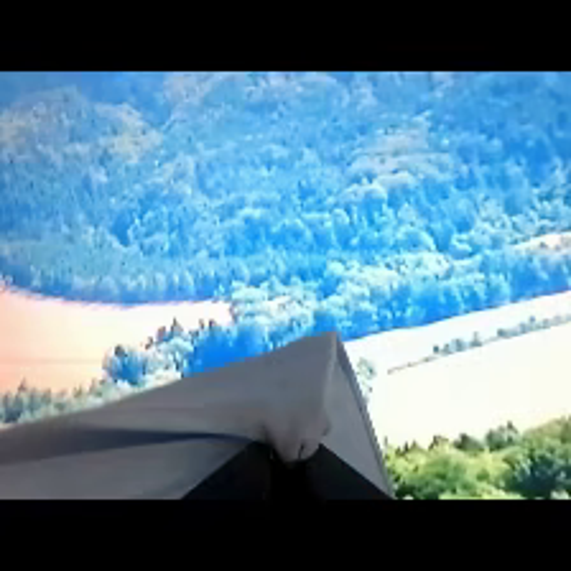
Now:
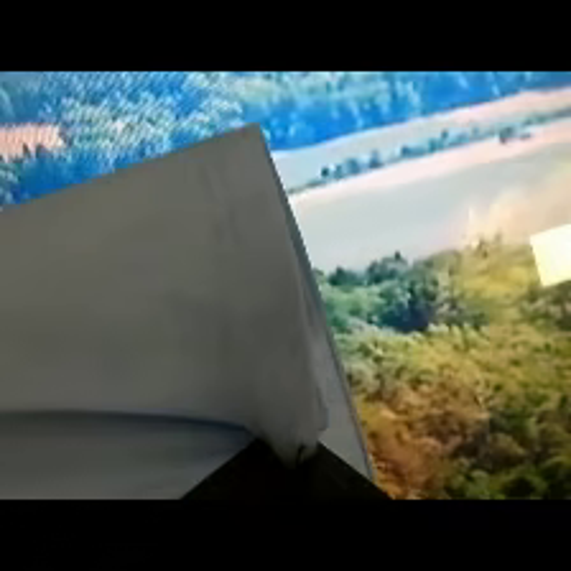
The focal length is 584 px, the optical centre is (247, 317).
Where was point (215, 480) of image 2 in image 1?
on the gripper
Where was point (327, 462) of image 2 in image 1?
on the gripper
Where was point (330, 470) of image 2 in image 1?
on the gripper
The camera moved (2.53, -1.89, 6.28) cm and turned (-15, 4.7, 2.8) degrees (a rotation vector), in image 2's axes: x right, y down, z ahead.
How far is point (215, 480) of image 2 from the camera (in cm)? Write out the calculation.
In image 1: it moves with the camera, so can't triangulate
Estimated depth ≈ 12.2 cm
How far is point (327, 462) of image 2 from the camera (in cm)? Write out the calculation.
In image 1: it moves with the camera, so can't triangulate
Estimated depth ≈ 13.4 cm
